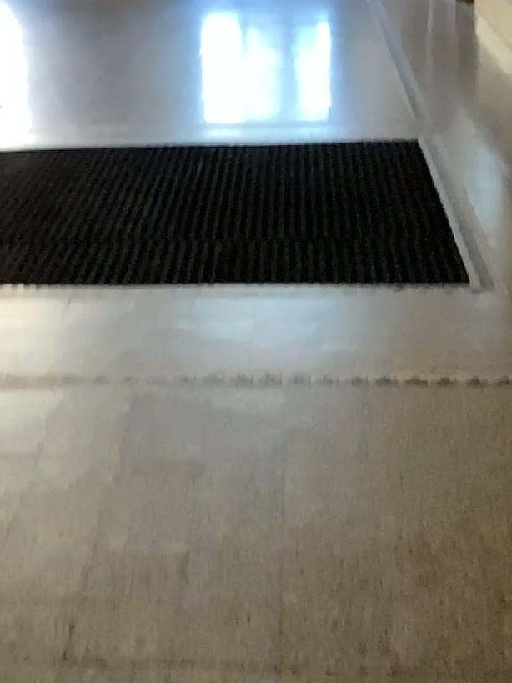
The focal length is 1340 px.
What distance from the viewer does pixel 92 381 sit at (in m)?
3.66

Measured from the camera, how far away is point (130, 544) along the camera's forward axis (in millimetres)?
2899

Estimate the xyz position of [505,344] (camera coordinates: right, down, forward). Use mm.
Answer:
(705, 3, 3873)

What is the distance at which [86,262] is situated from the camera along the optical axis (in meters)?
4.54

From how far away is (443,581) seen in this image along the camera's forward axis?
2762mm

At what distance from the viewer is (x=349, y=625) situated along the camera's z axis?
2.63 metres

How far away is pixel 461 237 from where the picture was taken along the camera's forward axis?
4714mm

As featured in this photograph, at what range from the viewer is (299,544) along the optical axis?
2.90 metres

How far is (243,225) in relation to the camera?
4.84m

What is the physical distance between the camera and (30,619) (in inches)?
105
